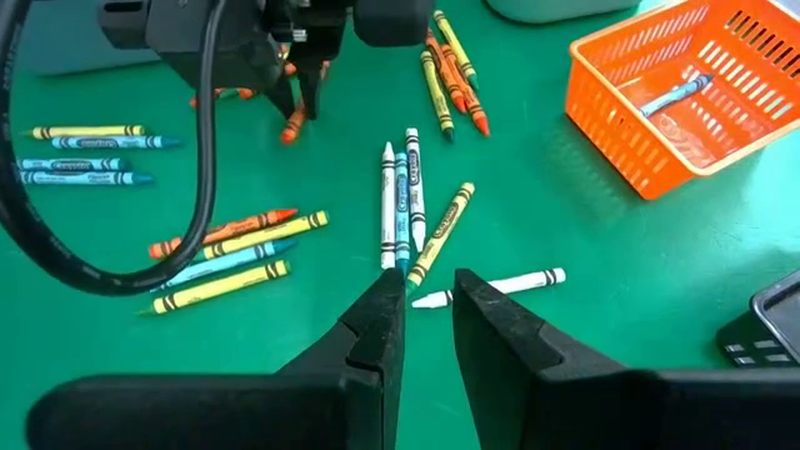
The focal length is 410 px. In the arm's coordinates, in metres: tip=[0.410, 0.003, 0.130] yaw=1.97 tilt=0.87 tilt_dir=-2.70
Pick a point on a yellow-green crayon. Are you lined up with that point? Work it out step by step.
Yellow-green crayon: pixel (276, 269)
Where the gripper would land, going straight down: (429, 371)
Gap right in the picture: about -0.090 m
Gap up in the picture: about 0.056 m
Picture right, in the arm's axes = (cos(yaw), sin(yaw)) = (cos(1.97), sin(1.97)) = (-0.389, 0.921)
Picture up, in the arm's axes = (-sin(yaw), cos(yaw)) = (-0.921, -0.389)
Move = gap right * picture right + gap up * picture up = -0.090 * (-0.389, 0.921) + 0.056 * (-0.921, -0.389) = (-0.017, -0.105) m
New position = tip + move = (0.410, 0.003) + (-0.017, -0.105) = (0.393, -0.102) m
Distance to move = sqrt((-0.017)^2 + (-0.105)^2) = 0.106 m
Lined up (within 0.02 m)? 0.106 >= 0.02, so no
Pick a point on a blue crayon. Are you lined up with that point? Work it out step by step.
Blue crayon: pixel (90, 141)
Where the gripper would land, going straight down: (429, 371)
Gap right in the picture: about -0.236 m
Gap up in the picture: about 0.153 m
Picture right, in the arm's axes = (cos(yaw), sin(yaw)) = (cos(1.97), sin(1.97)) = (-0.389, 0.921)
Picture up, in the arm's axes = (-sin(yaw), cos(yaw)) = (-0.921, -0.389)
Move = gap right * picture right + gap up * picture up = -0.236 * (-0.389, 0.921) + 0.153 * (-0.921, -0.389) = (-0.049, -0.277) m
New position = tip + move = (0.410, 0.003) + (-0.049, -0.277) = (0.361, -0.274) m
Distance to move = sqrt((-0.049)^2 + (-0.277)^2) = 0.281 m
Lined up (within 0.02 m)? 0.281 >= 0.02, so no
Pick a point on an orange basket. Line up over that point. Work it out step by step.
Orange basket: pixel (729, 39)
Where the gripper would land, going straight down: (429, 371)
Gap right in the picture: about 0.231 m
Gap up in the picture: about 0.227 m
Picture right, in the arm's axes = (cos(yaw), sin(yaw)) = (cos(1.97), sin(1.97)) = (-0.389, 0.921)
Picture up, in the arm's axes = (-sin(yaw), cos(yaw)) = (-0.921, -0.389)
Move = gap right * picture right + gap up * picture up = 0.231 * (-0.389, 0.921) + 0.227 * (-0.921, -0.389) = (-0.299, 0.124) m
New position = tip + move = (0.410, 0.003) + (-0.299, 0.124) = (0.111, 0.127) m
Distance to move = sqrt((-0.299)^2 + 0.124^2) = 0.324 m
Lined up already (within 0.02 m)? 0.324 >= 0.02, so no
